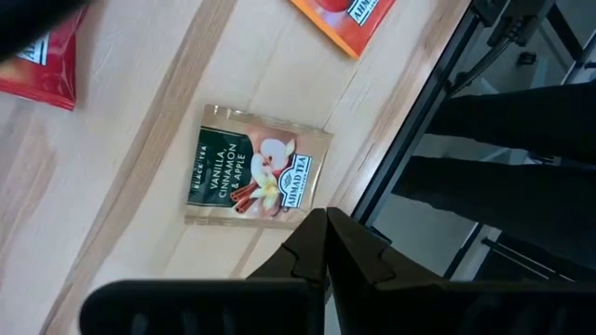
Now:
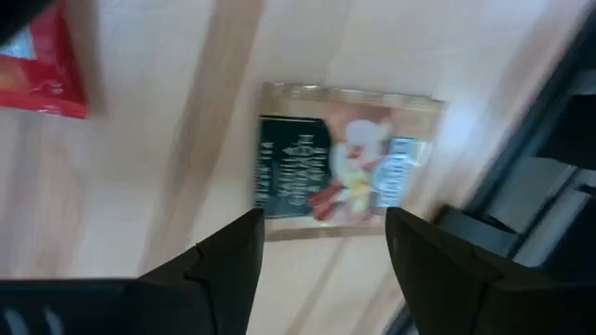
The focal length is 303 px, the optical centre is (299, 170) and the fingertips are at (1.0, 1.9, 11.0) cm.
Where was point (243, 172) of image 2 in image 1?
[184, 168]
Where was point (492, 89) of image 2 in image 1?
[365, 131]
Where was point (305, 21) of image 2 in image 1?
[239, 69]
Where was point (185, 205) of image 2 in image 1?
[134, 187]
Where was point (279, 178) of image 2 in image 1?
[211, 174]
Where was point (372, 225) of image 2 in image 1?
[279, 220]
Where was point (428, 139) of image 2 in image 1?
[321, 158]
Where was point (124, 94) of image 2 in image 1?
[105, 97]
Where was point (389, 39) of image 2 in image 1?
[295, 88]
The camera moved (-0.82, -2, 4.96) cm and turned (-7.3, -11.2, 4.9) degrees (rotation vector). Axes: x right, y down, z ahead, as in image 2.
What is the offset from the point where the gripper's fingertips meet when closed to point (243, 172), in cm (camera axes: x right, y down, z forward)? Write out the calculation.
Same point in image 1: (184, 168)
Lens distortion: small
With the camera's turn undone = (184, 168) rotated by (7.3, 11.2, -4.9) degrees = (246, 137)
Shift in y = 137 - 172 = -35 px
Pixels from centre = 137 - 170 = -33 px
Depth = (focal length * move down - pixels from centre * move ahead) / shift = (303 * (-2) - (-33) * 4.96) / (-35) = (-606 - (-163.68)) / (-35) = -442.32 / (-35) = 12.6 cm
Right of the camera = (x - centre x) * depth / focal length = (243 - 299) * 12.6 / 303 = -2.3 cm
Down from the camera = (y - centre y) * depth / focal length = (172 - 170) * 12.6 / 303 = 0.1 cm
From the fingertips = (right, down, depth) - fingertips = (-2.3, 0.1, 12.6) - (1.0, 1.9, 11.0) = (-3.3, -1.8, 1.6) cm
Would closing now pinch that exact spot? no
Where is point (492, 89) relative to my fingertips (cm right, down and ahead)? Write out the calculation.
Same point in image 1: (365, 131)
Lens distortion: small
With the camera's turn undone = (365, 131) rotated by (7.3, 11.2, -4.9) degrees = (428, 78)
Shift in x = 428 - 492 = -64 px
Pixels from centre = 428 - 299 = 129 px
Depth = (focal length * move right - pixels from centre * move ahead) / shift = (303 * (-0.82) - 129 * 4.96) / (-64) = (-248.46 - 639.84) / (-64) = -888.3 / (-64) = 13.9 cm
Right of the camera = (x - centre x) * depth / focal length = (492 - 299) * 13.9 / 303 = 8.9 cm
Down from the camera = (y - centre y) * depth / focal length = (89 - 170) * 13.9 / 303 = -3.7 cm
From the fingertips = (right, down, depth) - fingertips = (8.9, -3.7, 13.9) - (1.0, 1.9, 11.0) = (7.9, -5.6, 2.9) cm
Would closing now pinch that exact spot? no
